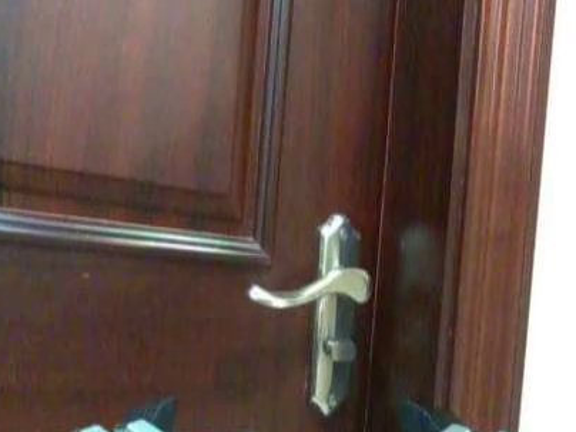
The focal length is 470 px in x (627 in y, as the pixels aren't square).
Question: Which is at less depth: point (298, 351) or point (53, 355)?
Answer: point (53, 355)

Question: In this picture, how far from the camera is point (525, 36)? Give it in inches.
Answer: 15.5

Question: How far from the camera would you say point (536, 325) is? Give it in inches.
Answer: 17.1

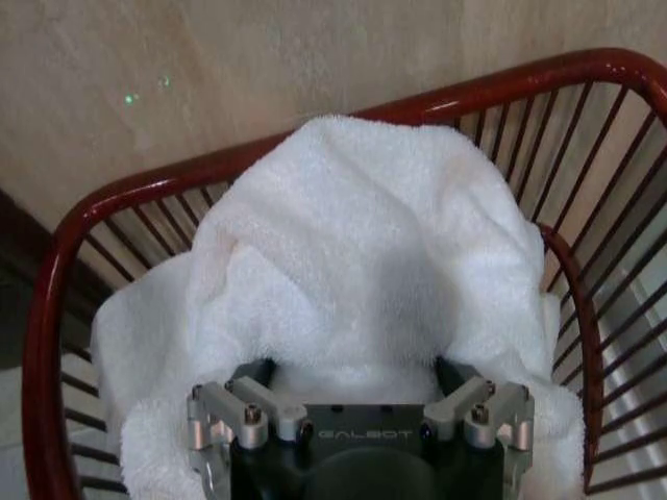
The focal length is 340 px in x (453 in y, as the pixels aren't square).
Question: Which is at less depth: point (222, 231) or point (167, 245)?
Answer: point (222, 231)

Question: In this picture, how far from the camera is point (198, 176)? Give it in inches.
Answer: 9.1

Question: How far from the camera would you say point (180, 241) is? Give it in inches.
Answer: 10.8

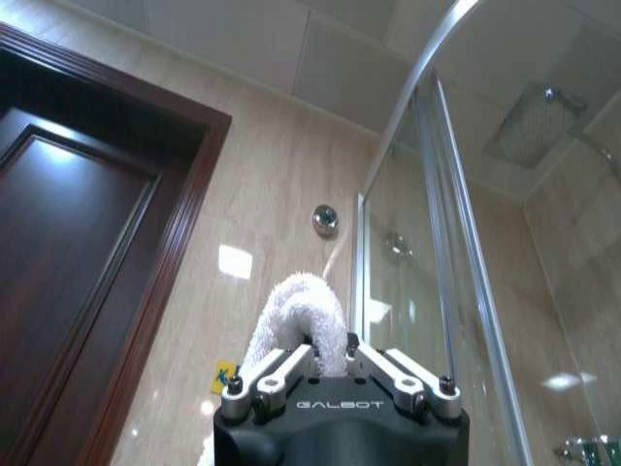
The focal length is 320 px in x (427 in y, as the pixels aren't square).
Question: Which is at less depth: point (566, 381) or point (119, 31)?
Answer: point (566, 381)

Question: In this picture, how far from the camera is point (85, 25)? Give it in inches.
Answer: 48.6

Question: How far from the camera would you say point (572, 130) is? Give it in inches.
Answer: 38.9

